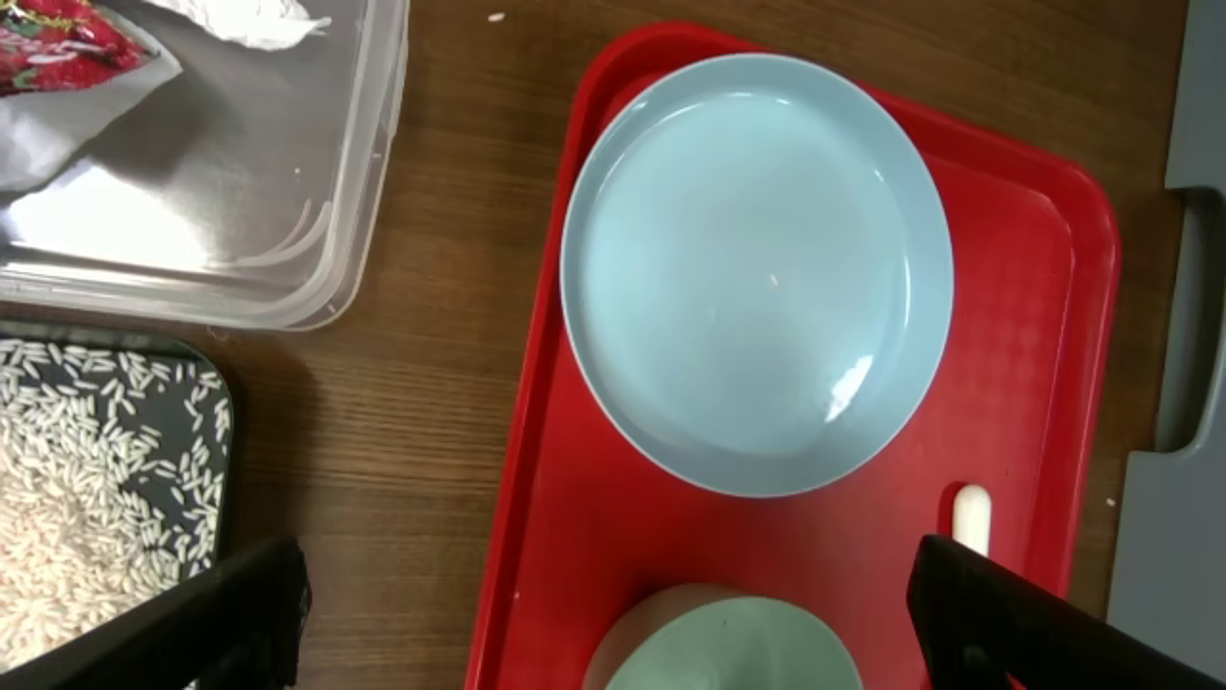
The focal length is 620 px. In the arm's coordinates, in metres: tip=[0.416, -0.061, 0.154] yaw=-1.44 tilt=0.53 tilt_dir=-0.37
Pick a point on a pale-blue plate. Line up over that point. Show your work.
Pale-blue plate: pixel (755, 269)
Spot straight below the gripper: (504, 436)
Gap right in the image ≈ 0.110 m
Gap up in the image ≈ 0.070 m
Image right, in the arm's axes = (cos(yaw), sin(yaw)) = (cos(-1.44), sin(-1.44)) = (0.130, -0.991)
Image up, in the arm's axes = (-sin(yaw), cos(yaw)) = (0.991, 0.130)
Move = gap right × image right + gap up × image up = 0.110 × (0.130, -0.991) + 0.070 × (0.991, 0.130) = (0.084, -0.100) m
New position = tip + move = (0.416, -0.061) + (0.084, -0.100) = (0.500, -0.161) m
Distance to move = √(0.084² + (-0.100)²) = 0.131 m
Lined up before moving (within 0.02 m)? 0.131 ≥ 0.02, so no
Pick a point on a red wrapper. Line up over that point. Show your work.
Red wrapper: pixel (69, 39)
Spot straight below the gripper: (504, 436)
Gap right in the image ≈ -0.129 m
Gap up in the image ≈ 0.121 m
Image right, in the arm's axes = (cos(yaw), sin(yaw)) = (cos(-1.44), sin(-1.44)) = (0.130, -0.991)
Image up, in the arm's axes = (-sin(yaw), cos(yaw)) = (0.991, 0.130)
Move = gap right × image right + gap up × image up = -0.129 × (0.130, -0.991) + 0.121 × (0.991, 0.130) = (0.103, 0.144) m
New position = tip + move = (0.416, -0.061) + (0.103, 0.144) = (0.519, 0.083) m
Distance to move = √(0.103² + 0.144²) = 0.177 m
Lined up before moving (within 0.02 m)? 0.177 ≥ 0.02, so no
